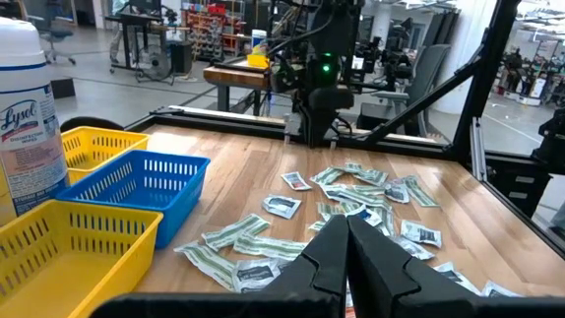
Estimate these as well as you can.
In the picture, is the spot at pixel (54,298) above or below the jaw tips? below
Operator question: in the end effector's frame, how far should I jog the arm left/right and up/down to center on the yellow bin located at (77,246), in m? 0.255 left; 0.118 down
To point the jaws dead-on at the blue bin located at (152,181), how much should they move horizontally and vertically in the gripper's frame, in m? 0.248 left; 0.102 down
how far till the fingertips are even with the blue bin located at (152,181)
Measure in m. 0.330
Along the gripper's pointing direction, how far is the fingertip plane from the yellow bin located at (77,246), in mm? 181
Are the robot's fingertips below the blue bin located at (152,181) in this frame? yes
